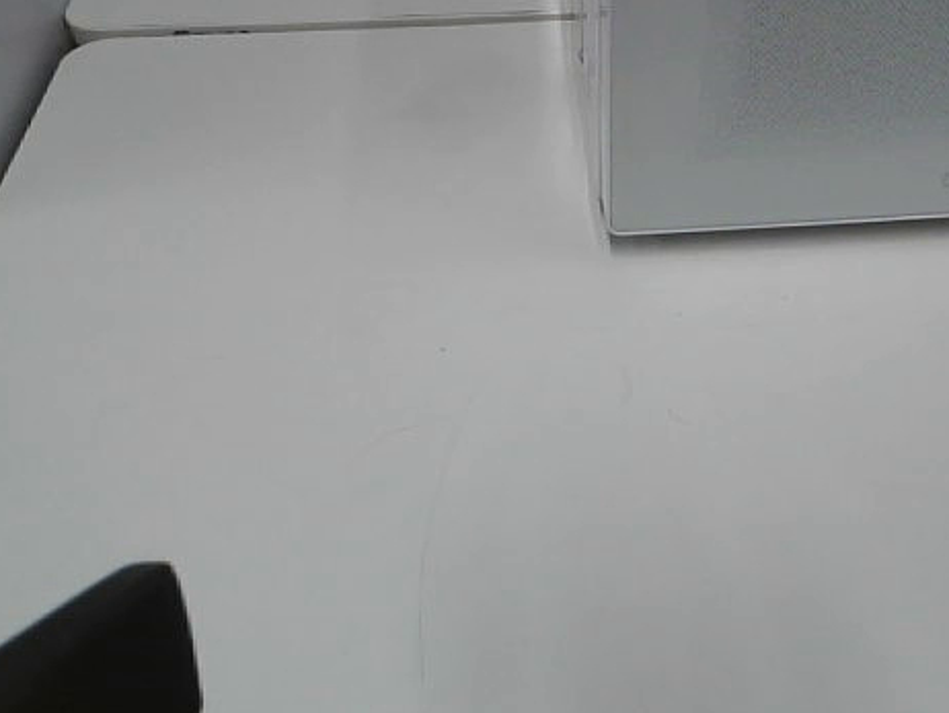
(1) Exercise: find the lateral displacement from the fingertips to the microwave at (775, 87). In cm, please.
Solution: Right 9 cm
